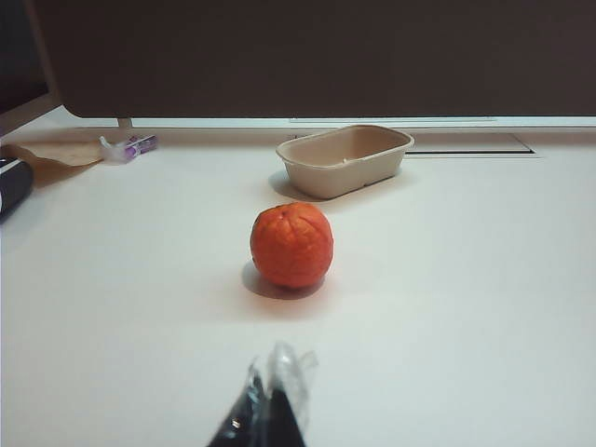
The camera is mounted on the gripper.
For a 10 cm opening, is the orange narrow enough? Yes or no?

Yes.

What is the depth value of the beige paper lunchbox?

About 52.2 cm.

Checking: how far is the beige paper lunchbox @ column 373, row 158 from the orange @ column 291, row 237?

About 23.8 cm.

